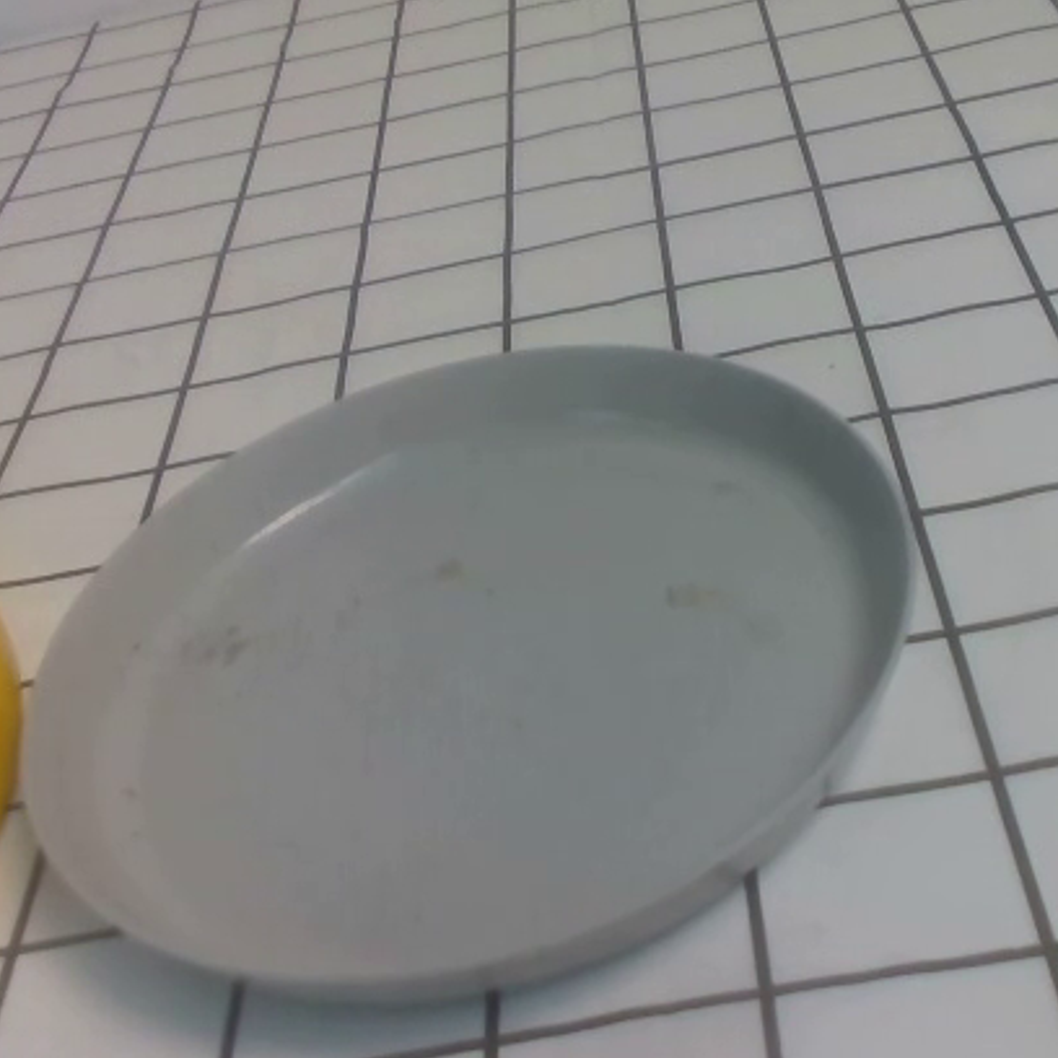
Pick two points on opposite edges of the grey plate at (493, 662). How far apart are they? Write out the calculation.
Physical size ≈ 18.5 cm
Edges: (34, 824), (905, 534)
Size in pixels = √((905 - 34)² + (824 - 534)²) = 918 px
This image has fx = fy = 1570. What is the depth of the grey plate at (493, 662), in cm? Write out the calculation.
Depth = focal length × physical size / size in pixels = 1570 × 18.5 / 918 = 31.6 cm
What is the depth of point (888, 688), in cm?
31.9
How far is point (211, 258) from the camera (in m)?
0.528
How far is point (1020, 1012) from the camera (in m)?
0.258
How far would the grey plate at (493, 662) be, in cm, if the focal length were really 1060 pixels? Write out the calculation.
Depth = focal length × physical size / size in pixels = 1060 × 18.5 / 918 = 21.4 cm
